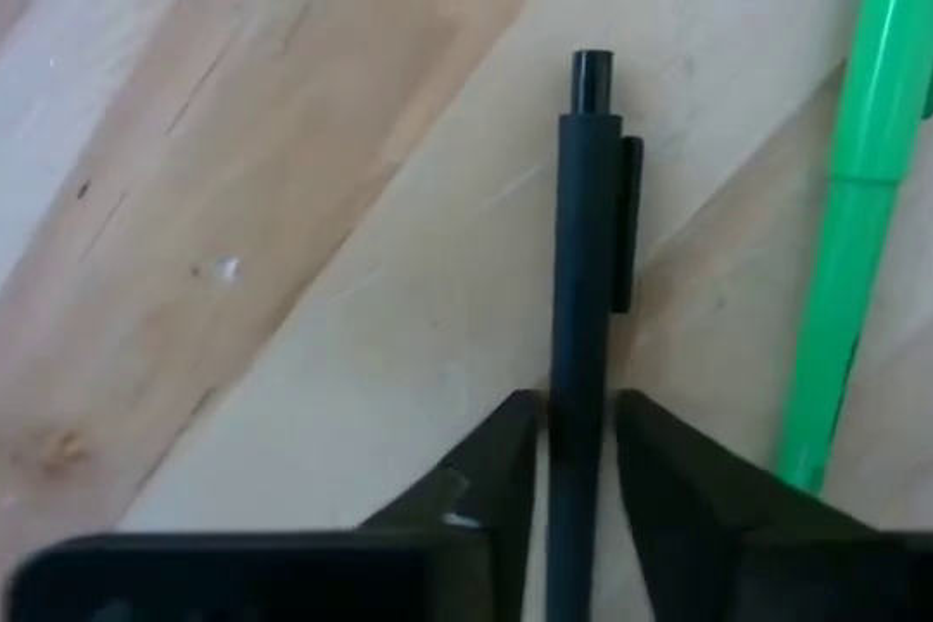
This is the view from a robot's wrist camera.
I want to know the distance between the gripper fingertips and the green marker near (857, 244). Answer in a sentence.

The green marker near (857, 244) is located 6cm from the end effector's fingertips.

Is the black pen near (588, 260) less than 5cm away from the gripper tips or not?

yep

